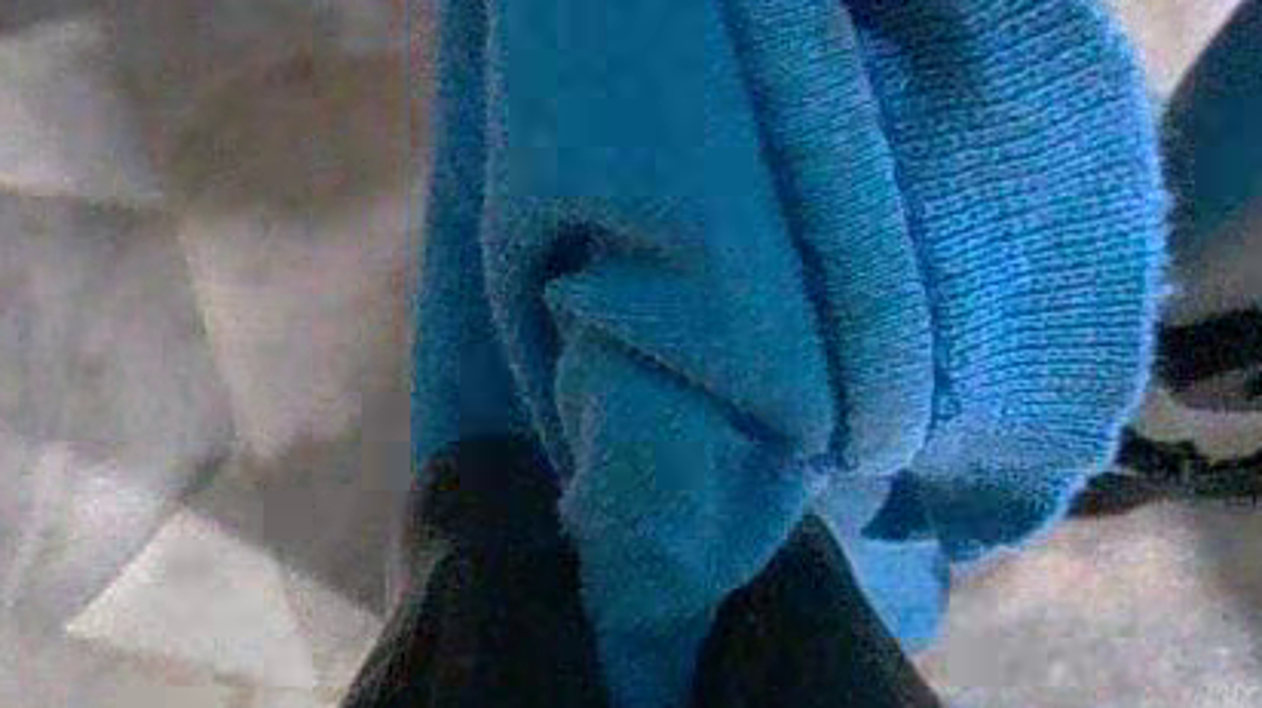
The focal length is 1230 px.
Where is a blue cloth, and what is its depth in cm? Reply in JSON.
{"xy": [797, 194], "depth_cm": 6.7}
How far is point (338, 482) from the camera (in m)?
0.79
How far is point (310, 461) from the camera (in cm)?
80.0
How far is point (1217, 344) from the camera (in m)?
0.40
